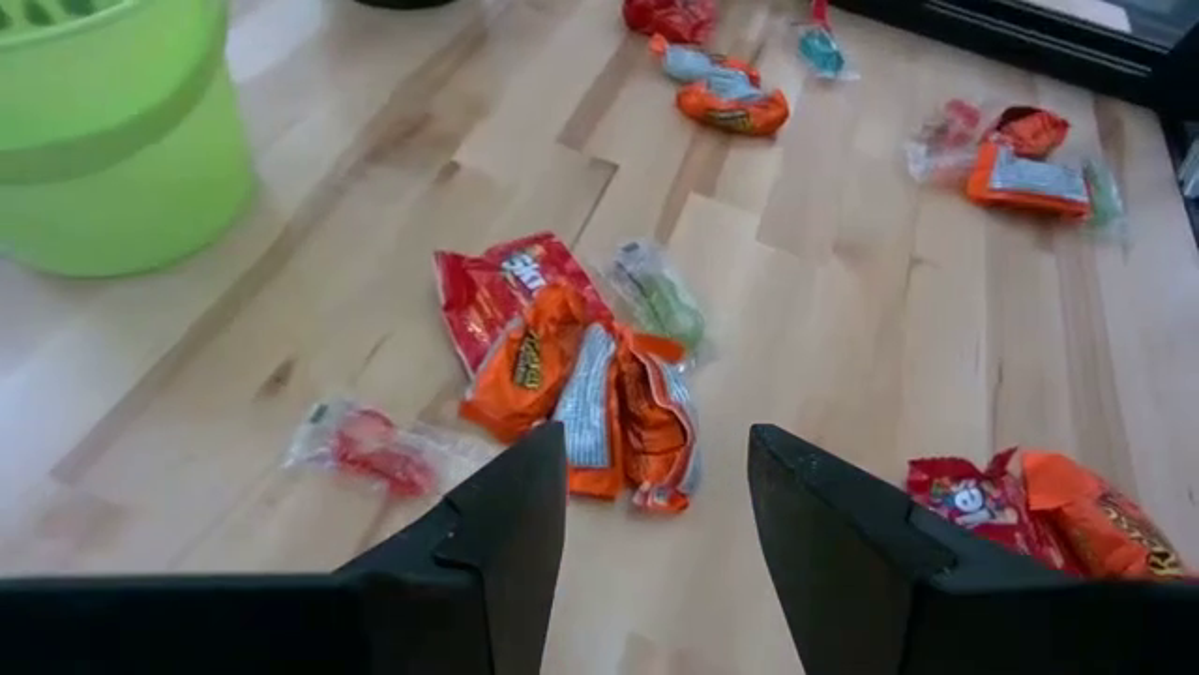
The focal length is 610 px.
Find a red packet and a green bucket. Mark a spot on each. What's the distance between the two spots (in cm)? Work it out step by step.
Red packet: at (489, 284), depth: about 28.8 cm
Green bucket: at (126, 175), depth: about 22.7 cm
Offset across the image: about 13.1 cm
Depth offset = 28.8 - 22.7 = 6.1 cm
Total distance = sqrt(offset across the image^2 + depth offset^2) = sqrt(13.1^2 + 6.1^2) = 14.5 cm
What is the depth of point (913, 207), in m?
0.374
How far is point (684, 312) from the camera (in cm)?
29.7
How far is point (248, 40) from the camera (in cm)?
37.5
